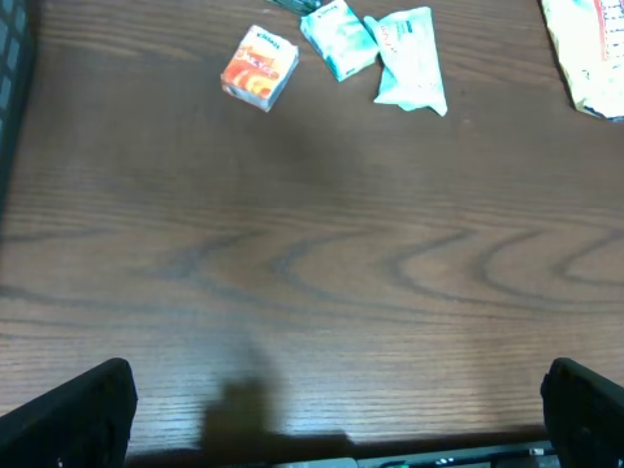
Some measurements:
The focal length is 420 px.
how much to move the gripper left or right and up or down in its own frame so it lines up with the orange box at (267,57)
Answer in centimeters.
left by 6.7 centimeters, up by 4.6 centimeters
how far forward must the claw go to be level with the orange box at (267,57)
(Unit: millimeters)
385 millimeters
